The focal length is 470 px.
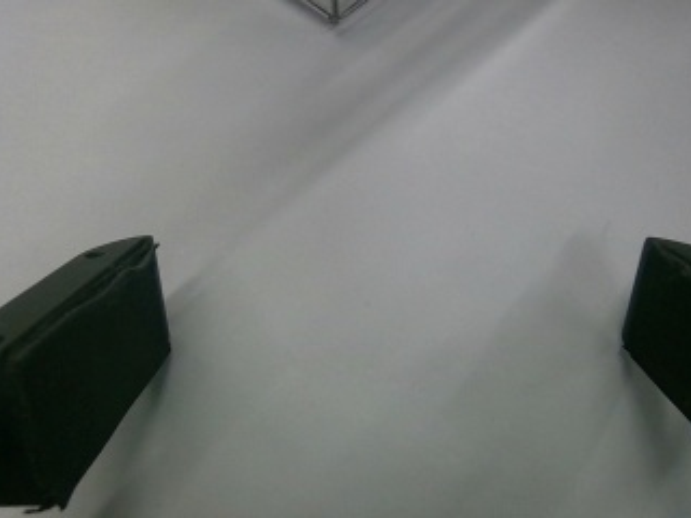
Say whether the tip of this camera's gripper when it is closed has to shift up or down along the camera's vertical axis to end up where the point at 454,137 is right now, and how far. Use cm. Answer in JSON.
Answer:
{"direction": "up", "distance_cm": 2.7}

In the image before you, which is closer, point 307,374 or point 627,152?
point 307,374

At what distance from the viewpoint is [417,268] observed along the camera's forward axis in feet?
0.346

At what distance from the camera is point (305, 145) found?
119 mm

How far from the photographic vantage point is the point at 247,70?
12.9 centimetres

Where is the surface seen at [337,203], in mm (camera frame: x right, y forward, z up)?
(-2, 112, 13)

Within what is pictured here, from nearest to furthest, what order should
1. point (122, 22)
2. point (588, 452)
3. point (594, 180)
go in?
point (588, 452) → point (594, 180) → point (122, 22)

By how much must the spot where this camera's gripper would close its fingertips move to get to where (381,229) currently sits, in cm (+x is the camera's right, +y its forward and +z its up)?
(-0.1, 0.2, 0.2)

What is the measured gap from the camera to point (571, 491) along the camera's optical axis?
0.286 ft

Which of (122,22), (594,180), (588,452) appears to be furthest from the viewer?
(122,22)

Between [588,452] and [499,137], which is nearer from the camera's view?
[588,452]

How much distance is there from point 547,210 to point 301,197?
0.059 meters

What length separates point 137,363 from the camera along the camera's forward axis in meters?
0.077

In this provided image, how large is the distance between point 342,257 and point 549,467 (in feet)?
0.197

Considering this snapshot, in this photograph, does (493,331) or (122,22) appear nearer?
(493,331)

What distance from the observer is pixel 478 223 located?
0.110 meters

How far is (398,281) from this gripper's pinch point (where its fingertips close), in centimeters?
1.0

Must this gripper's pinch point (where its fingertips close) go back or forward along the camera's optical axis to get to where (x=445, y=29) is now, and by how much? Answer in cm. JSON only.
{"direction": "forward", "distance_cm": 2.8}

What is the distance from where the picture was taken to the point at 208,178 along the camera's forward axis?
4.53 inches

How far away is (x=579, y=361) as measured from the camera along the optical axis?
0.097 meters

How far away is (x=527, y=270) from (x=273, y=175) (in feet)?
0.211

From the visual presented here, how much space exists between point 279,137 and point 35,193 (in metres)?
0.059

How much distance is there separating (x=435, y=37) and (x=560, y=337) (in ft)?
0.296

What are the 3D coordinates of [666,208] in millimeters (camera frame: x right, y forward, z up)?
(79, 111, 13)

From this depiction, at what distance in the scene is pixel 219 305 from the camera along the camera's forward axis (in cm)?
10.2

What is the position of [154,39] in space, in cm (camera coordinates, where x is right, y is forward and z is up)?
(-5.3, 13.3, 6.2)

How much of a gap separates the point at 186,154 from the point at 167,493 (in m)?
0.076
